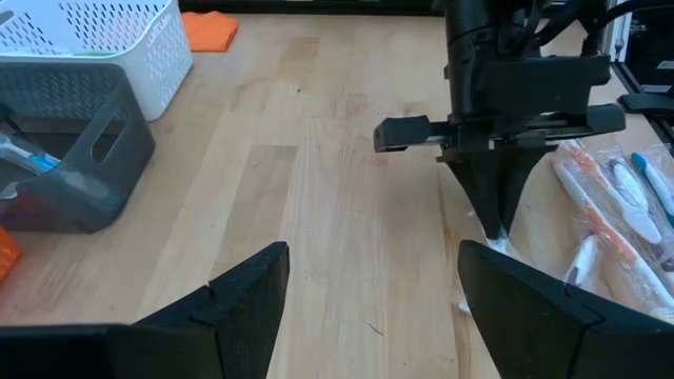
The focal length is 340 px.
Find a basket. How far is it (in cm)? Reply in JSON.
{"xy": [124, 33], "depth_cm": 43.7}
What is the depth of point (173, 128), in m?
0.373
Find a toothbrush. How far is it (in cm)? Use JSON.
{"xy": [647, 170], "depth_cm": 31.1}
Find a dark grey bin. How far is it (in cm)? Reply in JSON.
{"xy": [68, 103], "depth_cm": 35.1}
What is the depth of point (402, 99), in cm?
39.5
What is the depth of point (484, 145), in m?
0.240
